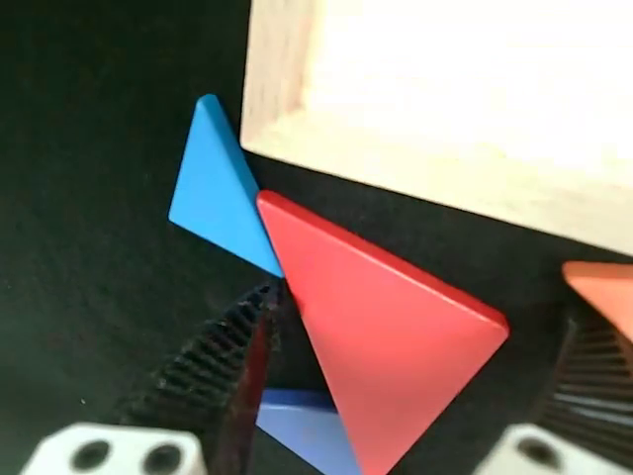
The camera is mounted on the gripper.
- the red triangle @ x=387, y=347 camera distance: 125 mm.
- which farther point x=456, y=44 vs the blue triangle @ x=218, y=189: The blue triangle @ x=218, y=189.
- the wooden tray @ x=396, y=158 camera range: 96 mm.
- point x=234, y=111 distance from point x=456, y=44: 53 mm.
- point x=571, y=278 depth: 99 mm.
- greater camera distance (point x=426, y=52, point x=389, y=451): Point x=389, y=451.
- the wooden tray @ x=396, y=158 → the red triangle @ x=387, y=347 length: 56 mm.
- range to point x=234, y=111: 108 mm.
